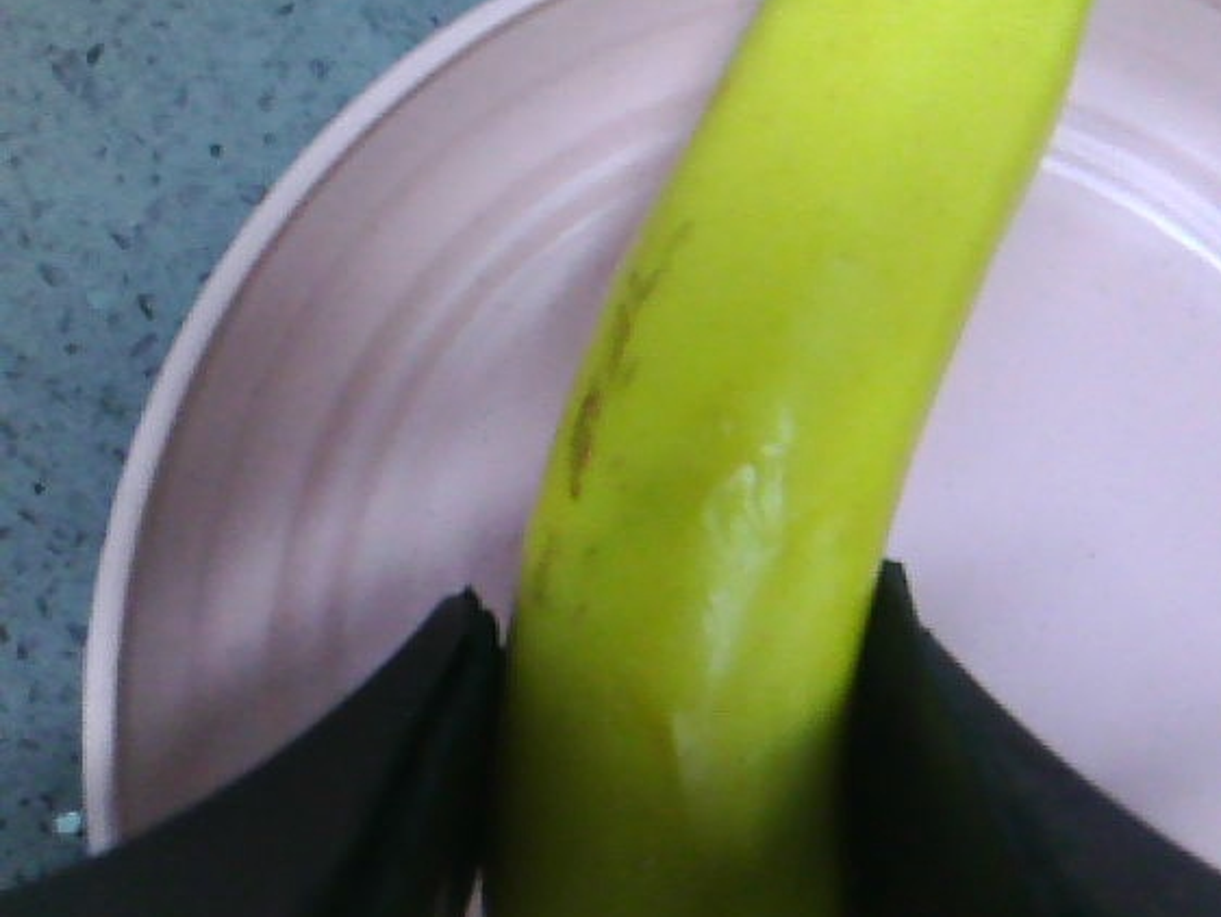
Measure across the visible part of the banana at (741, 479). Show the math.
True size ≈ 3.7 cm
Endpoints: (558, 432), (888, 517)
Size in pixels = √((888 − 558)² + (517 − 432)²) = 341 px
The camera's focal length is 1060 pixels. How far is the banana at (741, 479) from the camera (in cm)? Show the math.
Depth = focal length × true size ÷ size in pixels = 1060 × 3.7 ÷ 341 = 11.5 cm
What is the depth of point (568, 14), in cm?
13.4
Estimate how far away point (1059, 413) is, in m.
0.156
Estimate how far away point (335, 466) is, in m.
0.138
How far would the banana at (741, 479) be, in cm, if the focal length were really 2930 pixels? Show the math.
Depth = focal length × true size ÷ size in pixels = 2930 × 3.7 ÷ 341 = 31.8 cm
